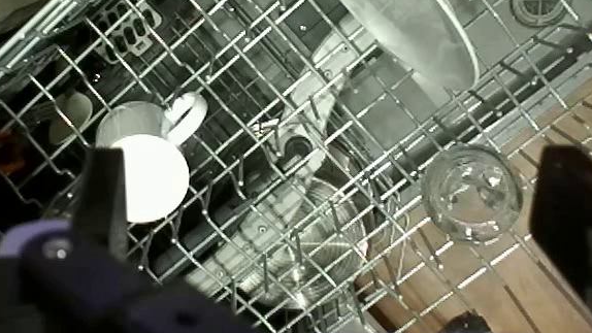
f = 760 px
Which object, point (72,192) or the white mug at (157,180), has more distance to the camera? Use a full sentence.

Comparing how far point (72,192) and the white mug at (157,180) are from the camera, the farther is point (72,192).

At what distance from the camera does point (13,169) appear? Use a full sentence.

Point (13,169) sits 74.4 centimeters from the camera.

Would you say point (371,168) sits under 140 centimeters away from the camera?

Yes.

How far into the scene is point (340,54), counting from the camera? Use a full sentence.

Point (340,54) has a depth from the camera of 74.3 centimeters.

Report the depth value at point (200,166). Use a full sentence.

By my estimate, point (200,166) is 73.7 centimeters from the camera.

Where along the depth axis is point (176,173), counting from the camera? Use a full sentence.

Relative to the camera, point (176,173) sits at a depth of 64.7 centimeters.

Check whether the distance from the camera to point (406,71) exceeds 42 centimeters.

Yes.

